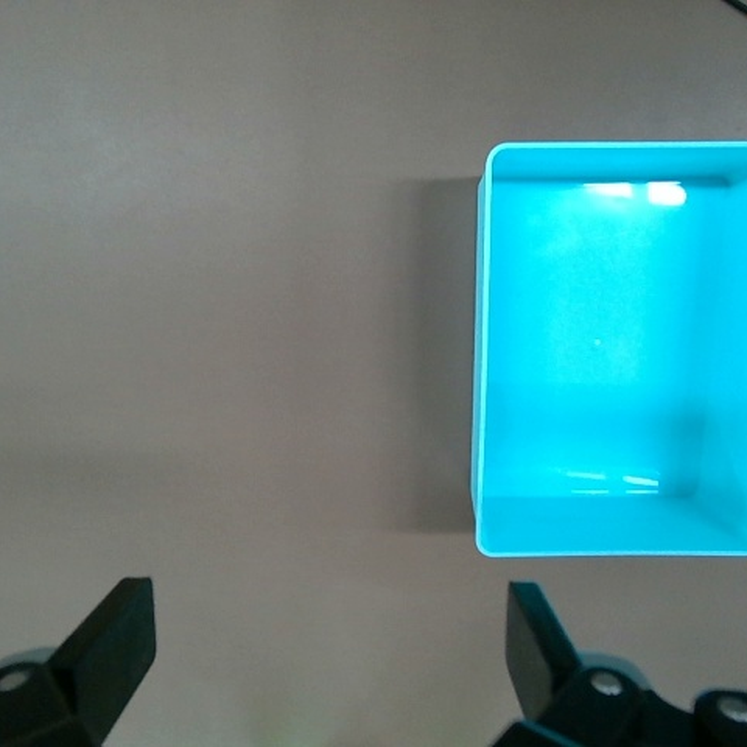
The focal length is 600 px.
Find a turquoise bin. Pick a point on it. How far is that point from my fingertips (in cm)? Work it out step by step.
Where the fingertips would meet: pixel (335, 595), depth ≈ 16.4 cm
Turquoise bin: pixel (643, 268), depth ≈ 54.2 cm
Ahead = object depth − fingertip depth = 54.2 − 16.4 = 37.8 cm
Right of the fingertips ≈ 25.3 cm
Down from the fingertips ≈ -15.7 cm
Straight-line distance = √(ahead² + right² + down²) = √(37.8² + 25.3² + (-15.7)²) = 48.1 cm
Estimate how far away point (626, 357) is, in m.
0.557
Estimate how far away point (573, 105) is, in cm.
51.7
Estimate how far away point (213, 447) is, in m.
0.580
